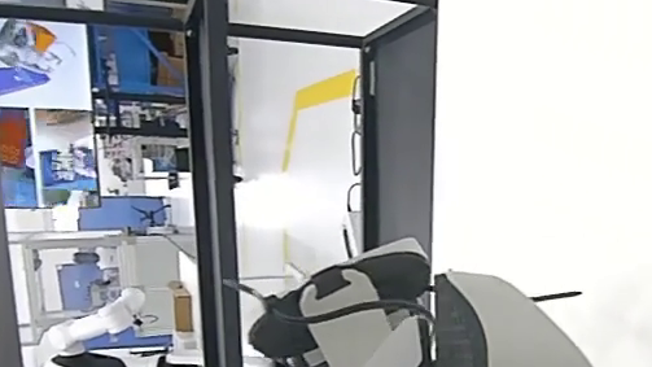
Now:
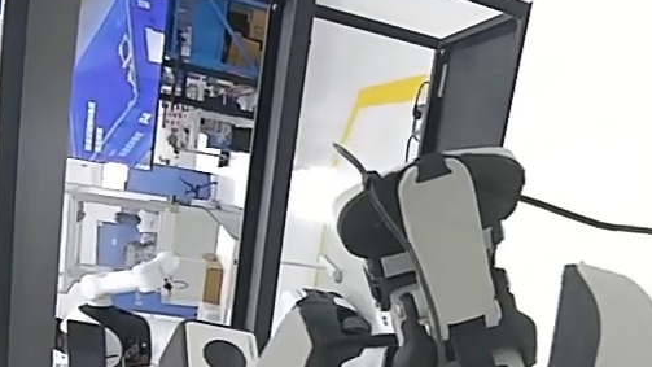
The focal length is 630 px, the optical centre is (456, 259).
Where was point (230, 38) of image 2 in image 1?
[156, 59]
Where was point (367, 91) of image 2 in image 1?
[303, 92]
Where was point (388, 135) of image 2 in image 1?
[330, 134]
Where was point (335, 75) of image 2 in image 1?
[268, 81]
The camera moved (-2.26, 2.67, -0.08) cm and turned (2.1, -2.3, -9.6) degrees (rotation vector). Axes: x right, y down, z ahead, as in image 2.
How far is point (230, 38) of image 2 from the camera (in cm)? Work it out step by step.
Match in image 1: (156, 59)
Lens distortion: small
With the camera's turn undone = (156, 59) rotated by (-2.1, 2.3, 9.6) degrees = (224, 44)
Parallax in x = 224 − 230 = -6 px, too small to triangulate
Estimated depth ≈ 358.0 cm
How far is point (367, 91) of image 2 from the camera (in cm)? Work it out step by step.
Match in image 1: (303, 92)
Lens distortion: small
With the camera's turn undone = (303, 92) rotated by (-2.1, 2.3, 9.6) degrees = (358, 97)
Parallax in x = 358 − 367 = -9 px, too small to triangulate
Estimated depth ≈ 299.7 cm
